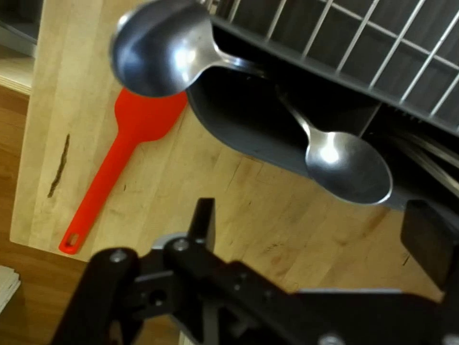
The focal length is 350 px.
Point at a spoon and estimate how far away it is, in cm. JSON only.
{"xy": [348, 167], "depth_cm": 18.6}
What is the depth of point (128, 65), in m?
0.118
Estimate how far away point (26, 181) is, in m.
0.367
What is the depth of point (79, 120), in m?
0.337
